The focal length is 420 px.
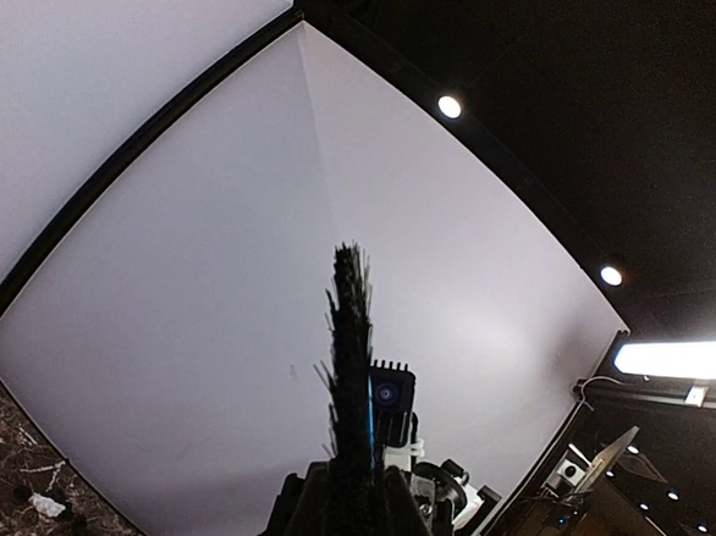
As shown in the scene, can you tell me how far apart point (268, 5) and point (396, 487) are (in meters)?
0.887

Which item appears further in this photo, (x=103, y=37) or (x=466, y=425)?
(x=466, y=425)

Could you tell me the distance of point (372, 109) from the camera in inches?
31.64

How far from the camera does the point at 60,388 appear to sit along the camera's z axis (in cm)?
61.7

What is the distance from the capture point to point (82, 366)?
0.634m

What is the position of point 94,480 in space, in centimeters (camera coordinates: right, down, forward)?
(-48.1, 39.4, 59.7)

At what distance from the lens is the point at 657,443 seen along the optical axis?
128.49 inches

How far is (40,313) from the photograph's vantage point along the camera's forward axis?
2.074 feet

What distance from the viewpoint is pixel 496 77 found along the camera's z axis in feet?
8.081

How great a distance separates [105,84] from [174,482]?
679 millimetres

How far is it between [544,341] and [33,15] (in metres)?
0.990

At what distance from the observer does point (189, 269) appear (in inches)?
27.48

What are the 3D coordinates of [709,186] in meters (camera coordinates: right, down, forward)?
(1.873, -0.424, 1.658)

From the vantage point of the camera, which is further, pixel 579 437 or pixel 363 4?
pixel 363 4

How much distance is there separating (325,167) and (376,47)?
2.206 meters

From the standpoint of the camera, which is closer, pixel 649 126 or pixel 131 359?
pixel 131 359

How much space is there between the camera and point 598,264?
2.681 meters
